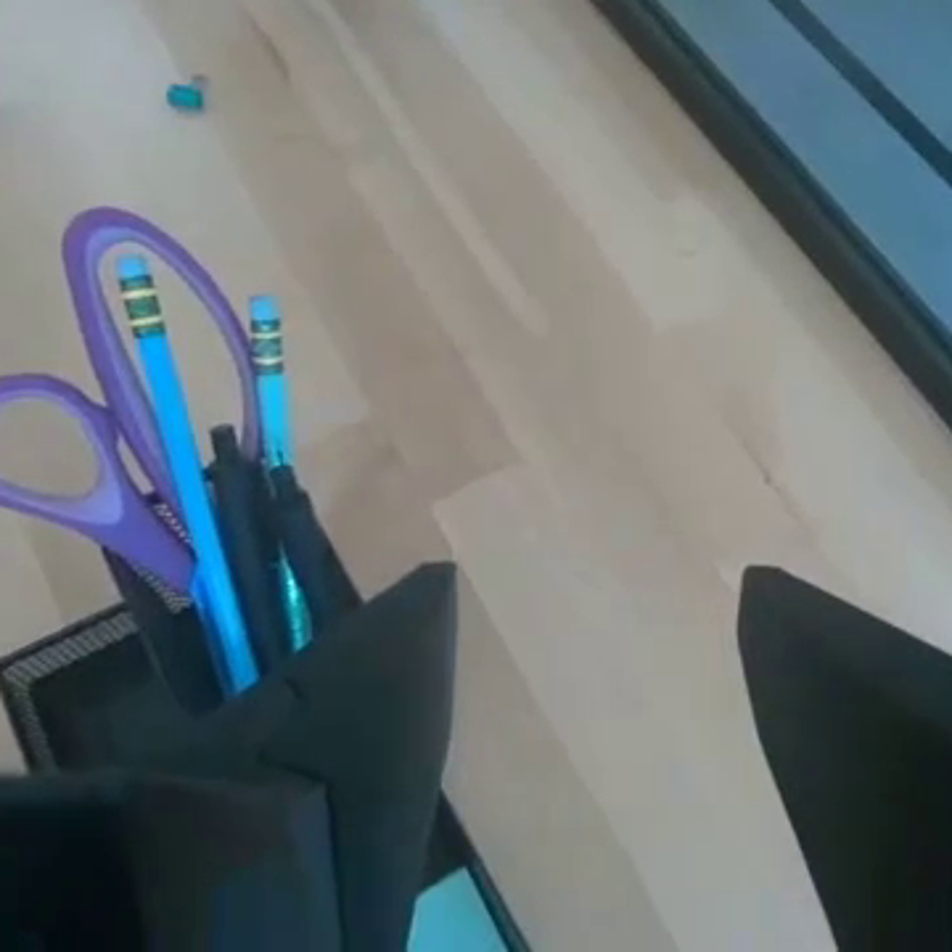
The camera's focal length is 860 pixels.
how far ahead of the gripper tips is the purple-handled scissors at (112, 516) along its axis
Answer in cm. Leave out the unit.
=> 10.4
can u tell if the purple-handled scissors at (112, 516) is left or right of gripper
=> left
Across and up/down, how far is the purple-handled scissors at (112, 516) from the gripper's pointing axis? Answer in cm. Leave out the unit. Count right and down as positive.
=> (-11.7, 3.1)
